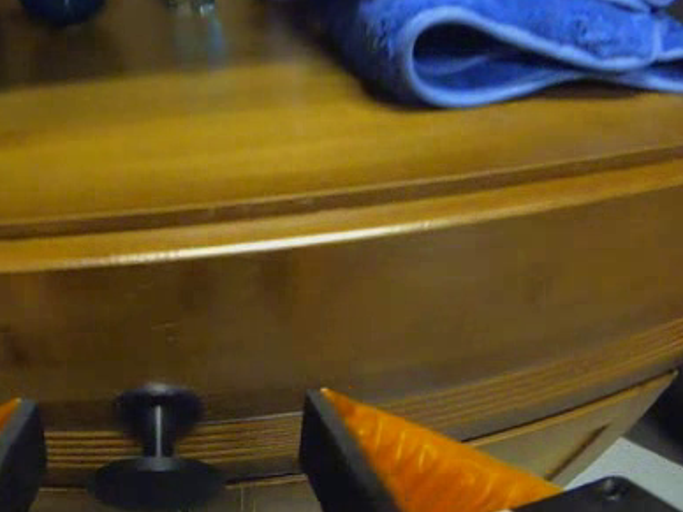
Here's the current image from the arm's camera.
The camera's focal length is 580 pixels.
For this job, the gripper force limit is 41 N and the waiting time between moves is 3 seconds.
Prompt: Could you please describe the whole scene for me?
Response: The view shows a piece of wooden furniture with a curved front and a dark round knob. A folded cloth lies on top at the right, and a few partly visible items sit at the upper left. Parts of the gripper appear along the bottom edge.

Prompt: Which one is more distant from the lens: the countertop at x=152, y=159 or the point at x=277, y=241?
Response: The countertop at x=152, y=159, it's more distant.

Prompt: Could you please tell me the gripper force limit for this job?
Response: The gripper force limit is 41 N.

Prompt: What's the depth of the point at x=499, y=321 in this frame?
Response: Approximately 0.175 metres.

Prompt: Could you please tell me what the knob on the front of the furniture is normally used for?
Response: It is normally gripped to pull open a drawer or door.

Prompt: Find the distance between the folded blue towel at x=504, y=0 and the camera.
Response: Approximately 0.181 metres.

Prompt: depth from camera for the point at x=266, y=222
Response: Estimated at 0.140 metres.

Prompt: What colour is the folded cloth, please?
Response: Blue

